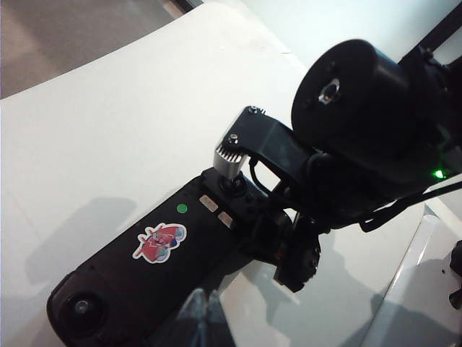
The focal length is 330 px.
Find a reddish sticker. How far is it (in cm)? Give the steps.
Location: (161, 238)
Endpoints: (154, 263), (165, 224)
Size in pixels = sqrt((165 - 154)**2 + (263 - 224)**2) = 41 px
True size ~ 3.5 cm
Depth = focal length * true size / size in pixels = 330 * 3.5 / 41 = 28.2 cm
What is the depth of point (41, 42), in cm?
126.1
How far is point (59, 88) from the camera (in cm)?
35.5
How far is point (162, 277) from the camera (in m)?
0.269
